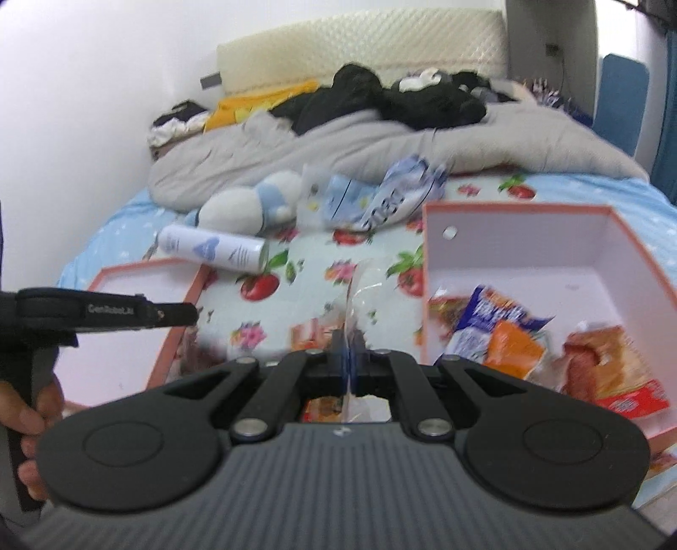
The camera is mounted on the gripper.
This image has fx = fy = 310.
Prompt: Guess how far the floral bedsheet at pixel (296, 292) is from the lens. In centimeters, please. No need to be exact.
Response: 48 centimetres

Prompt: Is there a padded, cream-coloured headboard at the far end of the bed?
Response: Yes, there is.

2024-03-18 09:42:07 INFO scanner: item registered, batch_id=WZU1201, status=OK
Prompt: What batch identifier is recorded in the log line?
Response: The recorded batch identifier is WZU1201.

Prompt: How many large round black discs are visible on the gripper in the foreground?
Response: There are two large round black discs on the gripper.

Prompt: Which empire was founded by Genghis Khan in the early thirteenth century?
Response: Genghis Khan founded the Mongol Empire.

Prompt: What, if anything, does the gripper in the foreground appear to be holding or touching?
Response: The gripper appears to be holding a partly transparent packet with some orange on it.

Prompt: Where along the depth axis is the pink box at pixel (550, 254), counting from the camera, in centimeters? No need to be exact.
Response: 41 centimetres

